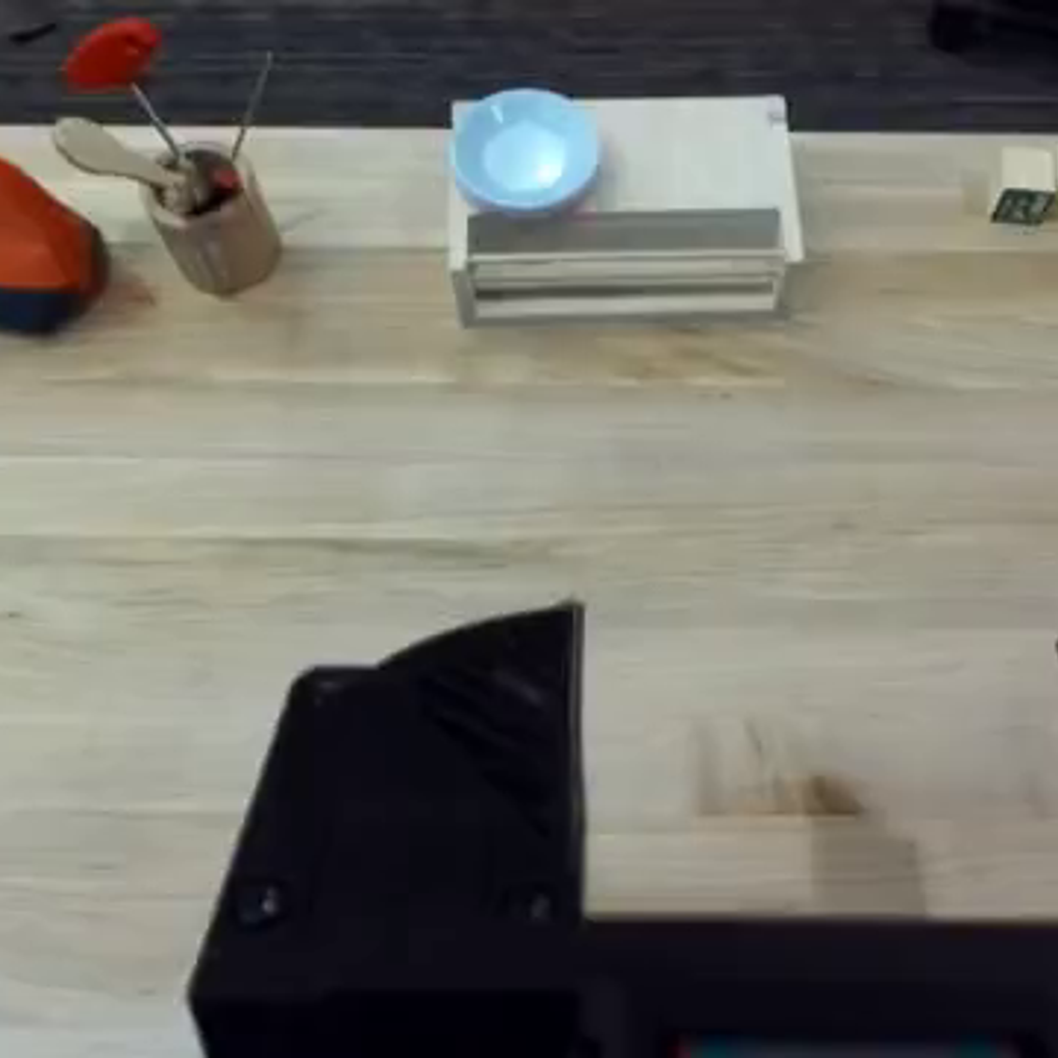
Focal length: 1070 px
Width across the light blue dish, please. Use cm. around 7.9 centimetres
